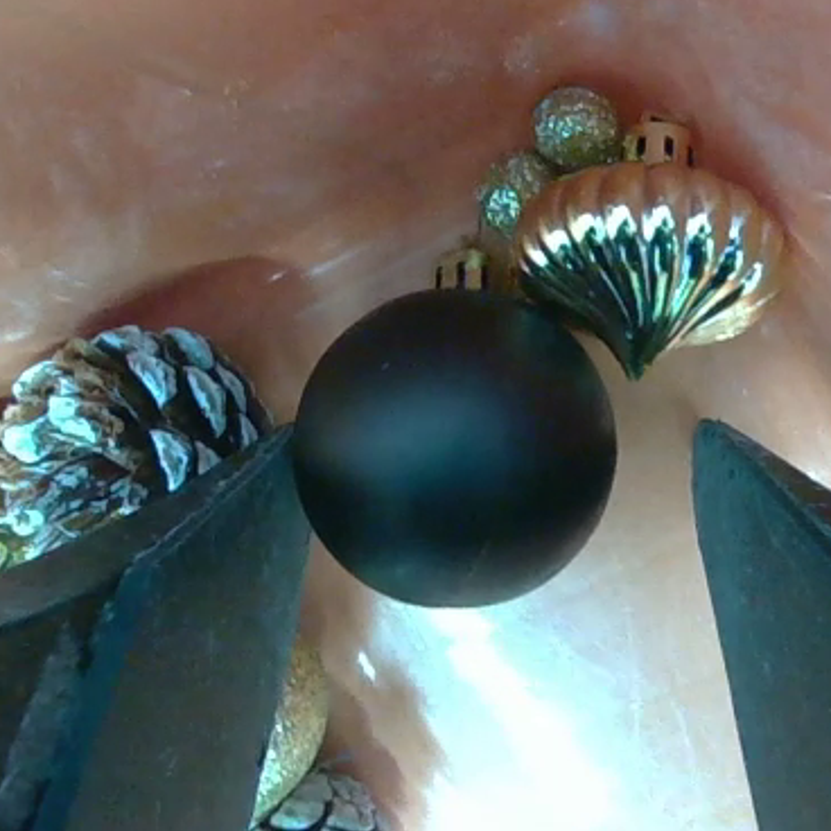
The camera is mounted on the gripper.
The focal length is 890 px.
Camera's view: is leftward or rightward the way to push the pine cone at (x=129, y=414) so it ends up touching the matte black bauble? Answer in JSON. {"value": "rightward"}
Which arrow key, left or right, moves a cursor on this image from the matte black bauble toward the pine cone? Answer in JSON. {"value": "left"}
